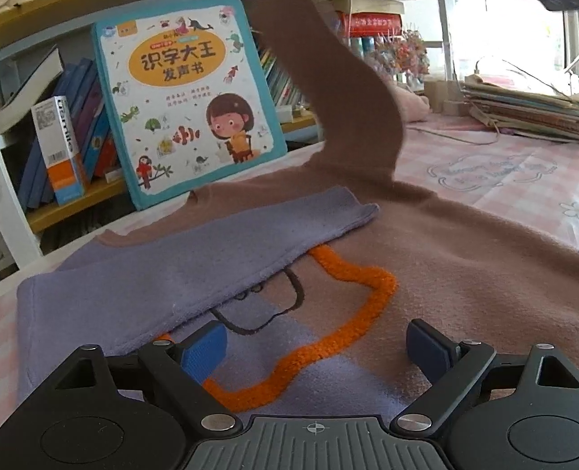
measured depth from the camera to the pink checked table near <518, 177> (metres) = 0.32
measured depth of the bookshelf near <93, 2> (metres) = 0.33
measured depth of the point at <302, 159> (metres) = 0.47
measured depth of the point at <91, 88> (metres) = 0.40
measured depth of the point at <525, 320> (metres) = 0.15
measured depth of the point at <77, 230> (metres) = 0.42
